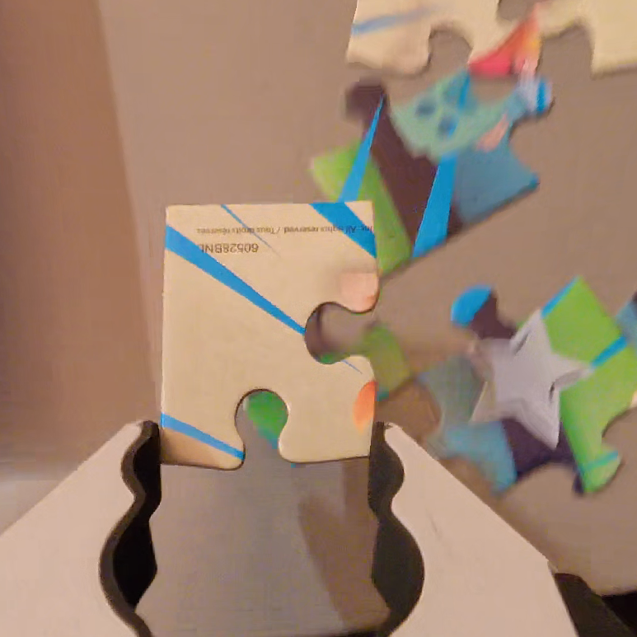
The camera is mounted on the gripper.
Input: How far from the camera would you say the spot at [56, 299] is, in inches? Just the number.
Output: 8.4
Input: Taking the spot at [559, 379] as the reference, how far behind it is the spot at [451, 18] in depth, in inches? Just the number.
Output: 1.5
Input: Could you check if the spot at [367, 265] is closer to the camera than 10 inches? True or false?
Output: true
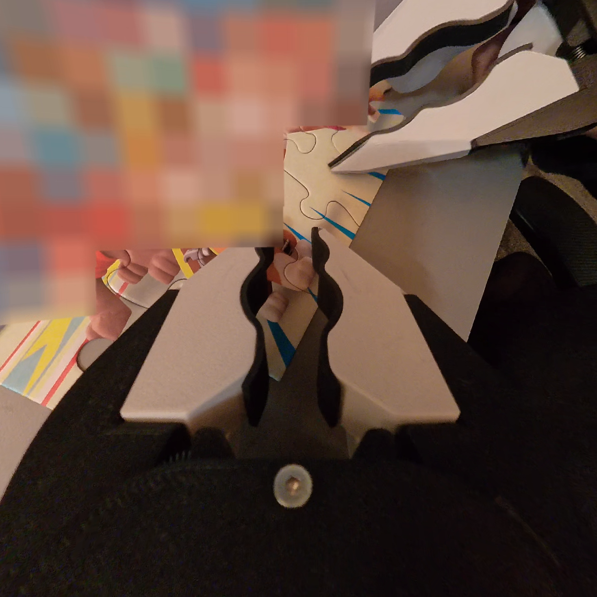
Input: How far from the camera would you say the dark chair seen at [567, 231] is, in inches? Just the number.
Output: 13.1
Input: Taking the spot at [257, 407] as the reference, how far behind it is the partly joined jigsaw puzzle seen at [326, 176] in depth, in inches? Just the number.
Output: 3.6
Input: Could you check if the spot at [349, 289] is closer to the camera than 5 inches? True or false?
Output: true
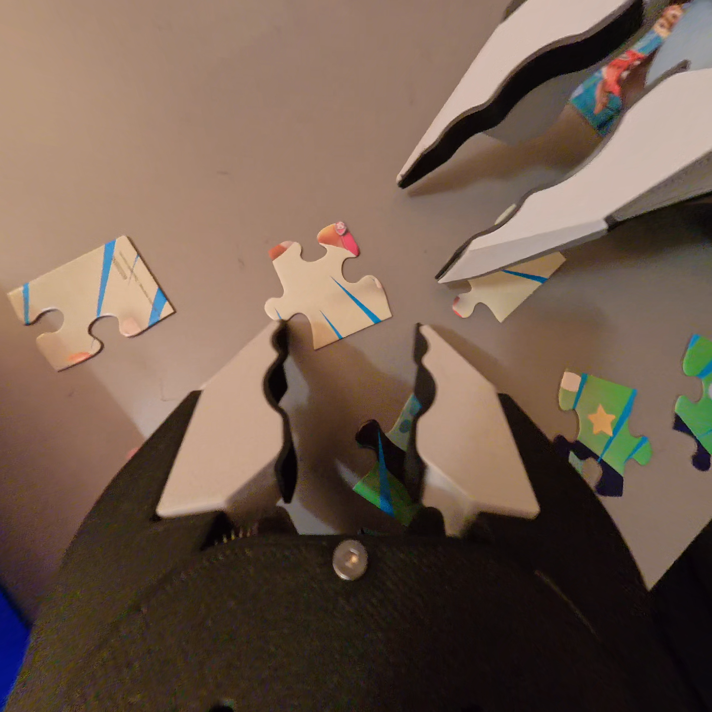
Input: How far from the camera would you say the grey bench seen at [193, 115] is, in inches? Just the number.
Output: 6.3
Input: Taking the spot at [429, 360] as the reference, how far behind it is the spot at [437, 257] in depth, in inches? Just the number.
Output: 2.3
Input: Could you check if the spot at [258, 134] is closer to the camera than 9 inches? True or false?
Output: true
